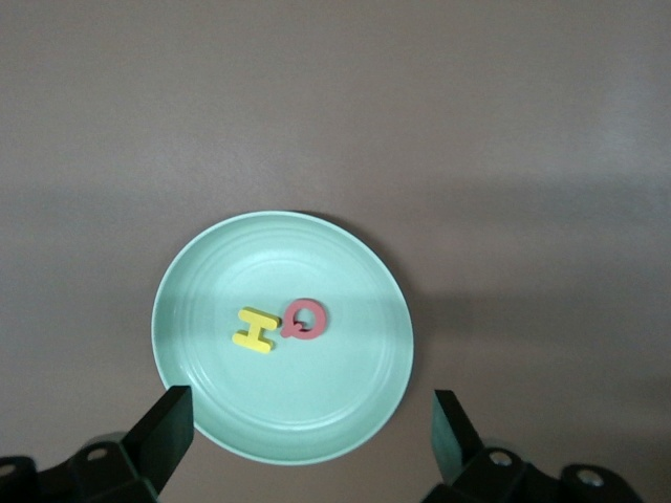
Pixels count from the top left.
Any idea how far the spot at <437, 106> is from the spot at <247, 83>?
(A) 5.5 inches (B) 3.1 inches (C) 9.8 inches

A

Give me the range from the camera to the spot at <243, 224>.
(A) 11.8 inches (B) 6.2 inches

A

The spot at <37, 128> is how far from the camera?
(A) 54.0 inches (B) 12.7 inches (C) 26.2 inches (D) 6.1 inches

B

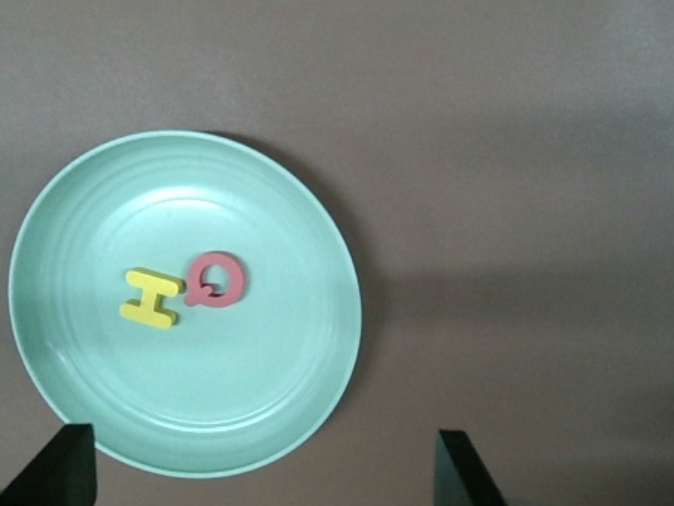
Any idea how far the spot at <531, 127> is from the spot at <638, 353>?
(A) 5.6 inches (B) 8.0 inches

A

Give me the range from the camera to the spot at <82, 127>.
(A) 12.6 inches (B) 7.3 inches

A

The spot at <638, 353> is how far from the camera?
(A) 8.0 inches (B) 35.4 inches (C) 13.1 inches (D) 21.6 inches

C

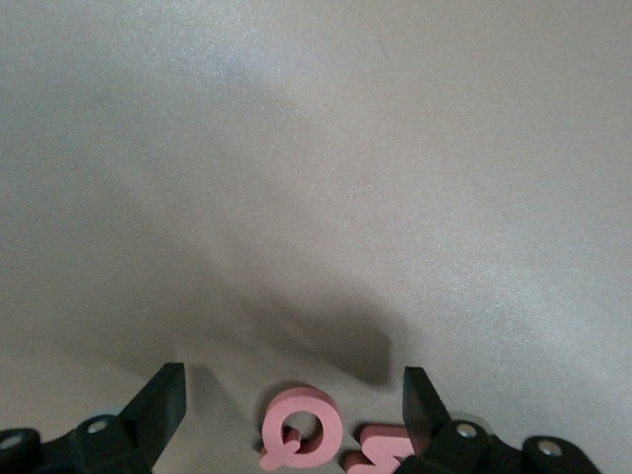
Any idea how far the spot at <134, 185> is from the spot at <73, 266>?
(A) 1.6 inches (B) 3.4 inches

A

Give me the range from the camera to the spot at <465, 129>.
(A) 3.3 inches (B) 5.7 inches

B

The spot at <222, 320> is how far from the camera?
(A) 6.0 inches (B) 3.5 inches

A

